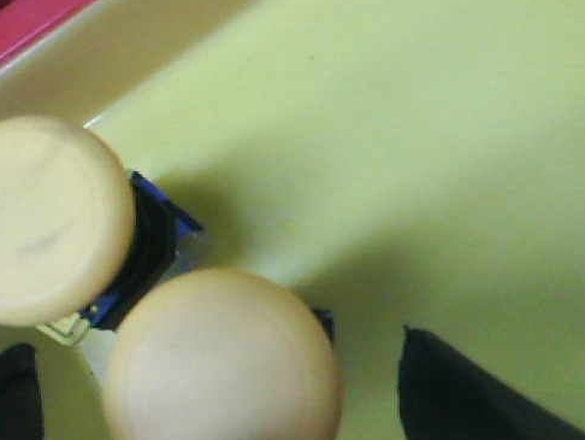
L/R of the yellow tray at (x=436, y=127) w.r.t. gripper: Right
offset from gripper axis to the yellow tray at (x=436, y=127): Right 6.1 cm, up 3.6 cm
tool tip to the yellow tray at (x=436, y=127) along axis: 7.3 cm
